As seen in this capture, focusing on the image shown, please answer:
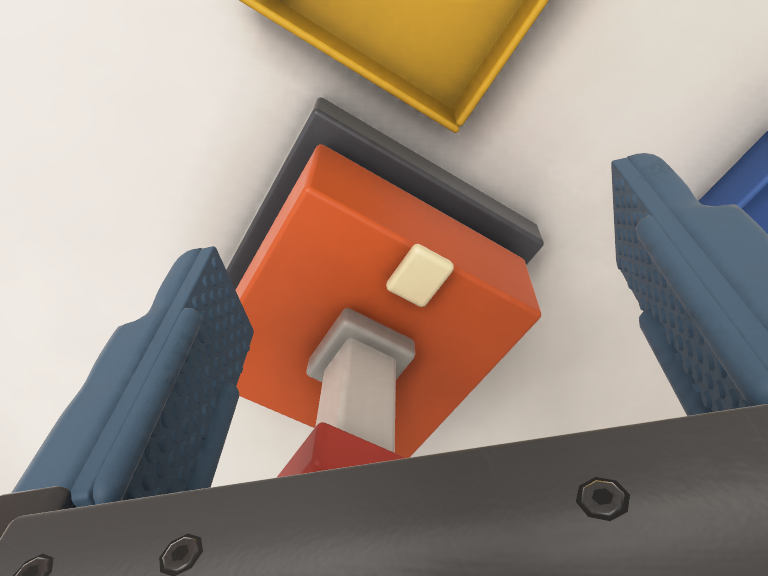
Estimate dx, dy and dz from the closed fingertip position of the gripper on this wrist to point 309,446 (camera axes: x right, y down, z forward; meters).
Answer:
(-0.027, 0.050, 0.007)

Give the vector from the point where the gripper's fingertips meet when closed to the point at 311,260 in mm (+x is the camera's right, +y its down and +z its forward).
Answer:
(-32, -1, 57)

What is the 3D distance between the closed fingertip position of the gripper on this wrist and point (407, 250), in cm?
5.4

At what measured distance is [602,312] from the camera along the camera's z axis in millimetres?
299

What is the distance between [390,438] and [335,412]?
0.019 meters

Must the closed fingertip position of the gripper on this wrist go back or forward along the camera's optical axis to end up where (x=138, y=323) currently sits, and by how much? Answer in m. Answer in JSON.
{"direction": "back", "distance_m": 0.026}

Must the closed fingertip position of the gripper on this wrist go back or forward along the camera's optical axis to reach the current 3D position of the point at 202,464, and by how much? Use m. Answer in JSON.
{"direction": "back", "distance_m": 0.030}

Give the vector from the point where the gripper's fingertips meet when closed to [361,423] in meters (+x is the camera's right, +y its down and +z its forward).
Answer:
(-0.015, 0.049, 0.033)

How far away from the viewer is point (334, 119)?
0.763 ft

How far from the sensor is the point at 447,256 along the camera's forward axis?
21.3cm

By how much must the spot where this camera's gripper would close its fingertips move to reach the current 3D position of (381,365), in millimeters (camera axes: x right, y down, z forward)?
(-9, 35, 59)

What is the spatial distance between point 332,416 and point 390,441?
1.9cm

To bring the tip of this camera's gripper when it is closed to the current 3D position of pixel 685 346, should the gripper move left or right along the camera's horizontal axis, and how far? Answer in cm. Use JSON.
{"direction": "right", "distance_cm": 4.5}

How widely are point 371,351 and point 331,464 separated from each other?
0.066 meters

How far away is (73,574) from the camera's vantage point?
2.60 inches

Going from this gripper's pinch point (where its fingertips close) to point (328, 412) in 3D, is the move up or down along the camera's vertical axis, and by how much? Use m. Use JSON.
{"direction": "down", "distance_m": 0.048}

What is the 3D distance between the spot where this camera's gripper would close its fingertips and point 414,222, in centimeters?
6.8

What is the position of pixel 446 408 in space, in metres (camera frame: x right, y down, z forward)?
(0.025, 0.048, 0.246)

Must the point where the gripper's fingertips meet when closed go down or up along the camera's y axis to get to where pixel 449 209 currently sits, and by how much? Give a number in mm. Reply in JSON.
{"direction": "up", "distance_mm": 23}

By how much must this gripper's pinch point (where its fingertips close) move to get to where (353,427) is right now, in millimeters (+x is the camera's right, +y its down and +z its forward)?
(-17, 50, 30)
